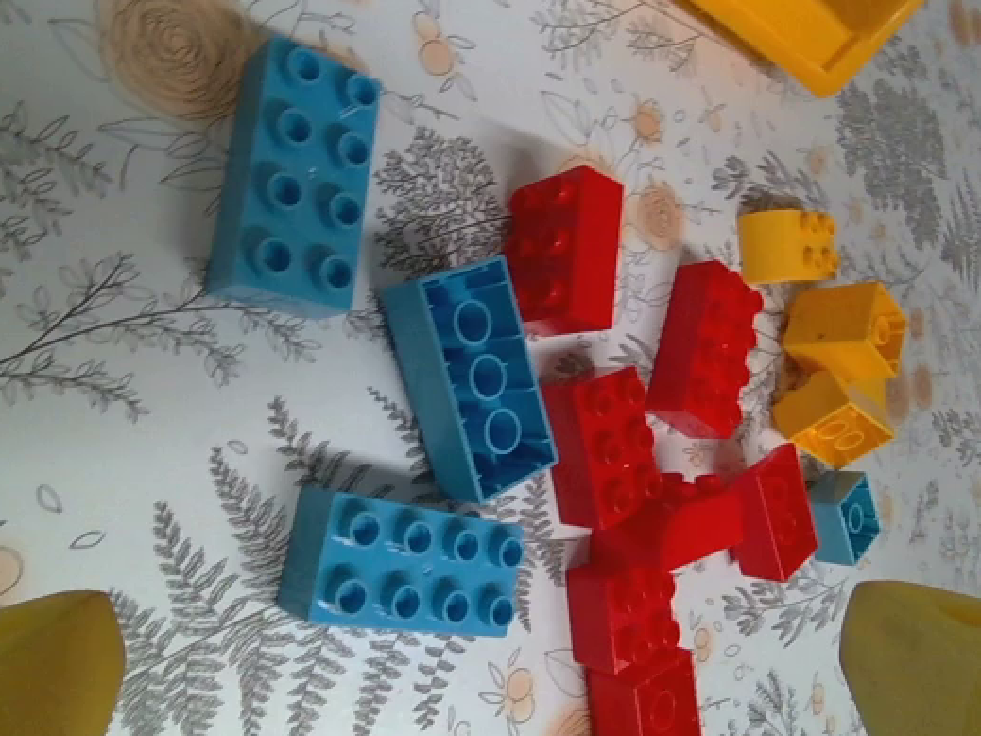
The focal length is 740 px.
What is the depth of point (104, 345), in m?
0.167
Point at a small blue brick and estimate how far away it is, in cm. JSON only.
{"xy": [452, 320], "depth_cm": 20.1}
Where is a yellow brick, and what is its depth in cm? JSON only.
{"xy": [785, 243], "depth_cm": 32.3}
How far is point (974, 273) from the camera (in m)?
0.515
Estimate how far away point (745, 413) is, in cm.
32.5
